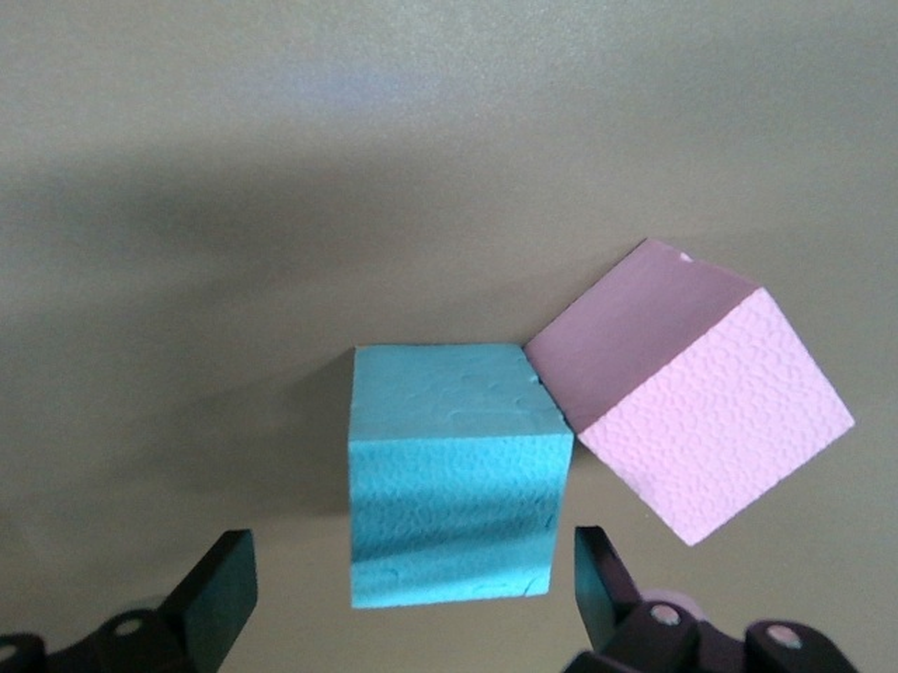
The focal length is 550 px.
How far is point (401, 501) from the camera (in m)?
0.14
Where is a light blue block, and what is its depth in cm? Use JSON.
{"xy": [459, 438], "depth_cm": 14.0}
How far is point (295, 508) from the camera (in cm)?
21.0
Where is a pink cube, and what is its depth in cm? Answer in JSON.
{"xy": [675, 368], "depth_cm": 13.6}
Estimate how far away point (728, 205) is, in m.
0.19
